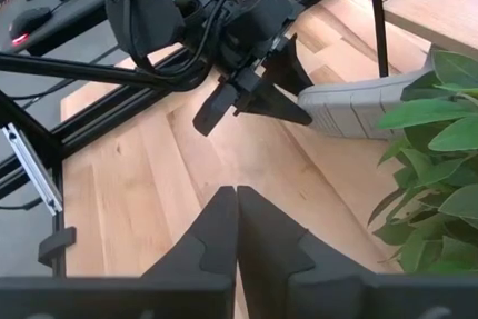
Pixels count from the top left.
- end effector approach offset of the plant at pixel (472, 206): 40 millimetres
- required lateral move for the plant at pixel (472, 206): right
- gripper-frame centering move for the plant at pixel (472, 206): right 107 millimetres / down 28 millimetres
